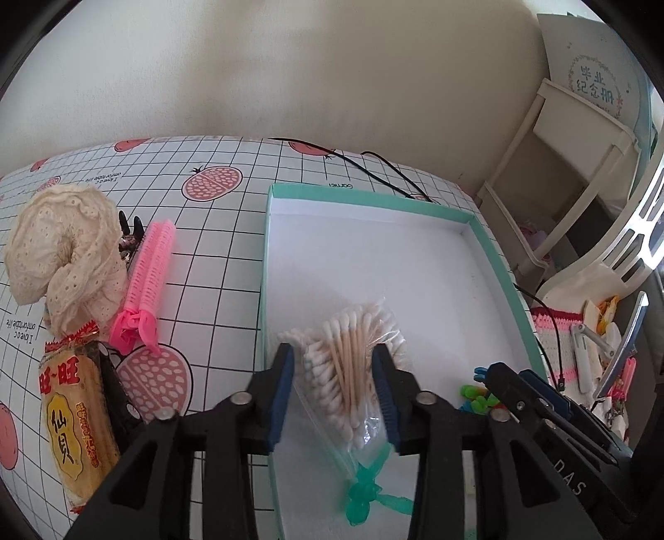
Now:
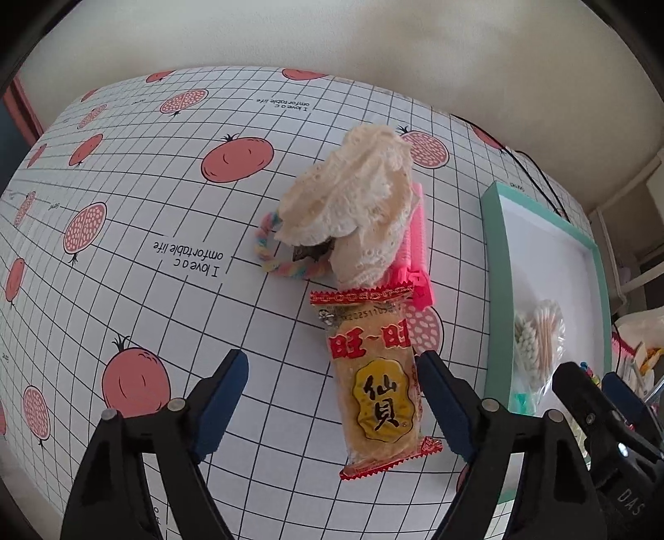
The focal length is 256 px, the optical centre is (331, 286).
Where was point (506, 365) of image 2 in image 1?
hidden
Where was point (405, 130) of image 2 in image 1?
[198, 170]
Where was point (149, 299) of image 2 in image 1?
[4, 365]
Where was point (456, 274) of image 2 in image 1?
[214, 307]
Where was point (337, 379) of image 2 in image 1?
[43, 412]
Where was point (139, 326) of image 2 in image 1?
out of view
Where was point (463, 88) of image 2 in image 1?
[285, 108]
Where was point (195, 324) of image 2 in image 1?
[22, 382]
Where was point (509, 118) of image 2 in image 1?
[344, 121]
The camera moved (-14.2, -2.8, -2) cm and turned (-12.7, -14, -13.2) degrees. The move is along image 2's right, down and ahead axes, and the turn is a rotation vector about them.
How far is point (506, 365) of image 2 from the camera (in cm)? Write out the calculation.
Match in image 1: hidden, so can't triangulate
Depth ≈ 14.9 cm
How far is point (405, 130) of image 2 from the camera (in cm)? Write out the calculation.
Match in image 1: (198, 170)
Lens distortion: too large to triangulate
Depth ≈ 25.3 cm
